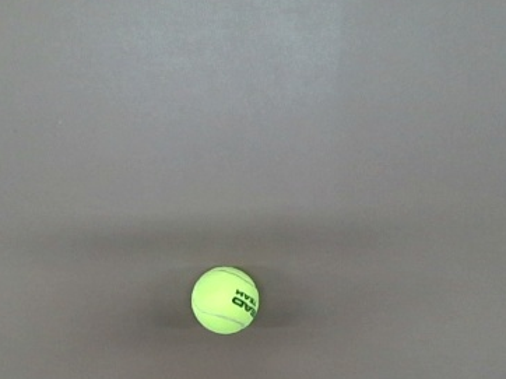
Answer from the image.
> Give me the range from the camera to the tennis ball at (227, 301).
approximately 475 mm
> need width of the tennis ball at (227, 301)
approximately 62 mm
